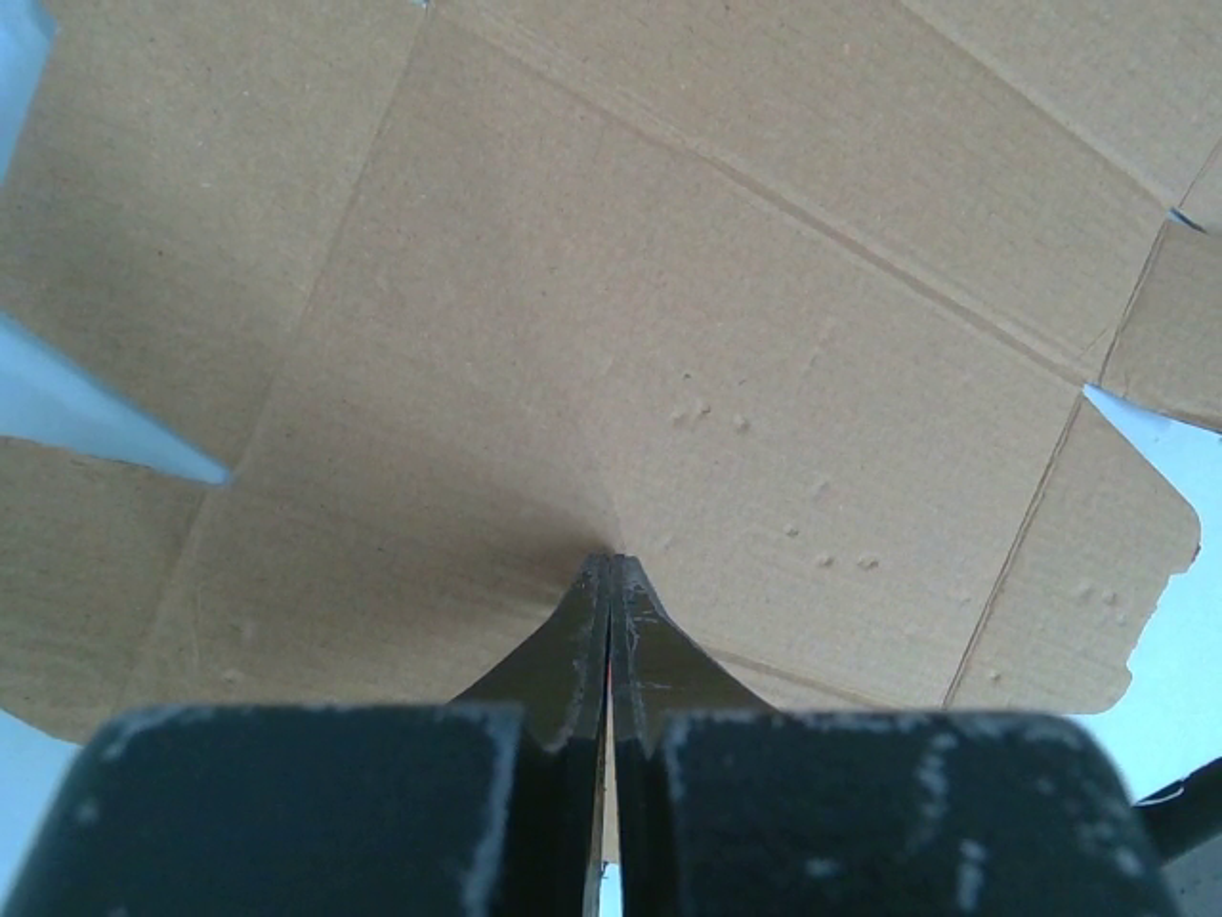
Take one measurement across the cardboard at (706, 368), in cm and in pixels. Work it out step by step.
Real size ≈ 21.9 cm
Endpoints: (88, 368), (1119, 368)
Apparent size = 1119 - 88 = 1031 px
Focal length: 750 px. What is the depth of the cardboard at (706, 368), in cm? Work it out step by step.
Distance from the camera = focal length * real size / apparent size = 750 * 21.9 / 1031 = 15.9 cm
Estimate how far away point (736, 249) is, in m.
0.149
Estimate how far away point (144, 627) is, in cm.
12.8
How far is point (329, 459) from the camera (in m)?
0.133
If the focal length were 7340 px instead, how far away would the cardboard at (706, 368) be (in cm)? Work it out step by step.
Distance from the camera = focal length * real size / apparent size = 7340 * 21.9 / 1031 = 155.9 cm
